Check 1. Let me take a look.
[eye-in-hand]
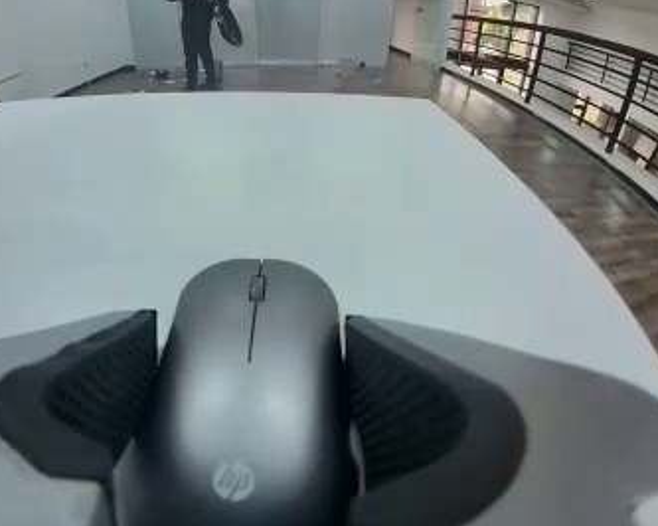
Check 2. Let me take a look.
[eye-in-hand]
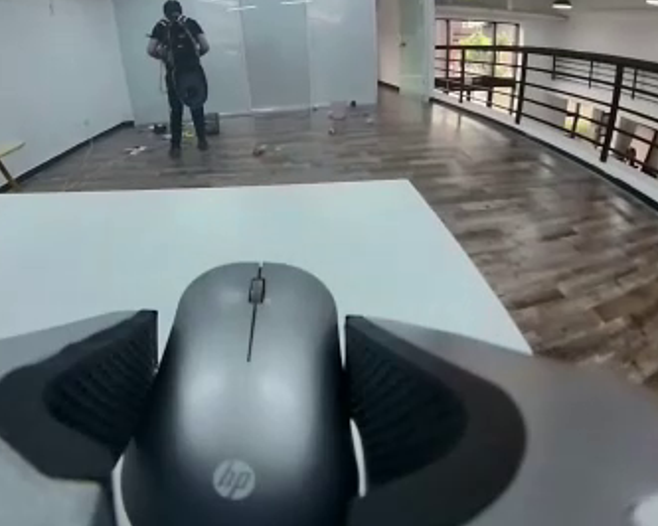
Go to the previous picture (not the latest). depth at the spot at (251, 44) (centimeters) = 341.0
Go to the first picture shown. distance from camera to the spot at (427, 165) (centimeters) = 24.5
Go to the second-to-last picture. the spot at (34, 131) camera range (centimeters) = 20.6
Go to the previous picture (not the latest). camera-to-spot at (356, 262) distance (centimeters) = 16.2
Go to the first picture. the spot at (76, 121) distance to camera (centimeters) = 23.3
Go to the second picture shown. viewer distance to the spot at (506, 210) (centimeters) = 174.3
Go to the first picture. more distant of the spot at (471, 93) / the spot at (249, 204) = spot at (471, 93)
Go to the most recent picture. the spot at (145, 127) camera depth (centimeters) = 358.1
